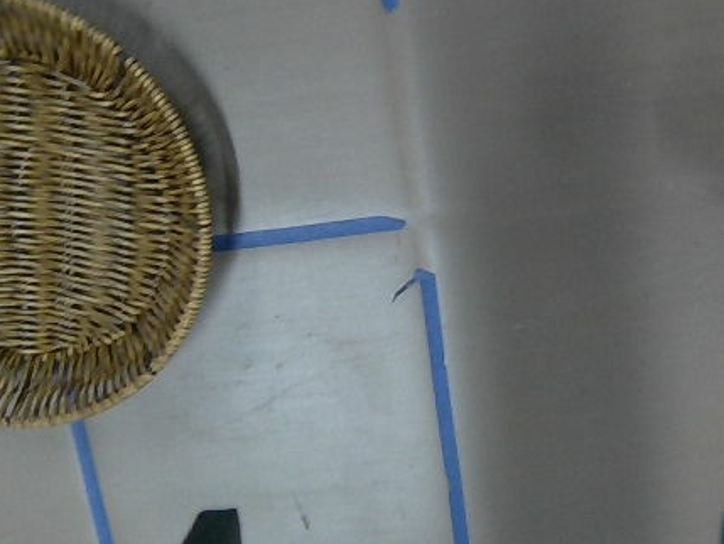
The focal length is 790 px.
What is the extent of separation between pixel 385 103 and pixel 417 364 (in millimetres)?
159

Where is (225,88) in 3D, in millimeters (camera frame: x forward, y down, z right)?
(457, -105, -78)

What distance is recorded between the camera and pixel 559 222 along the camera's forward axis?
1.503 feet

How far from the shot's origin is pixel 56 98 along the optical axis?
1.510 ft

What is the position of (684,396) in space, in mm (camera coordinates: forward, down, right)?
(477, 77, 199)

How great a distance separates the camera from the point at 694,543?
499mm

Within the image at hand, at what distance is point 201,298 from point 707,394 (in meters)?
0.318

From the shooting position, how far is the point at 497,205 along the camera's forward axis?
45.9cm

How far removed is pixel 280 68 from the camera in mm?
451

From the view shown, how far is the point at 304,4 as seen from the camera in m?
0.441

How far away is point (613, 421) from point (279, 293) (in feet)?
0.729

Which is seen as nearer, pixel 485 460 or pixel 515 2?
pixel 515 2

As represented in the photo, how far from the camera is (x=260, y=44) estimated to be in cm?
44.9

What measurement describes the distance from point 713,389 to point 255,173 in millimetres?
308

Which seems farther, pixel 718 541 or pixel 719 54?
pixel 718 541

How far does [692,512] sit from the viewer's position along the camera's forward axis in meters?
0.495

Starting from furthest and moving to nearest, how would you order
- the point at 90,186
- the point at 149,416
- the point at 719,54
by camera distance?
1. the point at 149,416
2. the point at 90,186
3. the point at 719,54

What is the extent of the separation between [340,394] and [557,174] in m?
0.190

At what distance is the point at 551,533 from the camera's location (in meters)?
0.505

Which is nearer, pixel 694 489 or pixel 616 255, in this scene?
pixel 616 255

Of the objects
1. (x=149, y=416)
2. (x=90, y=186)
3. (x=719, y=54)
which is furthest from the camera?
(x=149, y=416)

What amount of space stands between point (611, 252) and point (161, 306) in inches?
10.54

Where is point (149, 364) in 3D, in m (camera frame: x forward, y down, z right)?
(0.467, 0.054, -0.123)
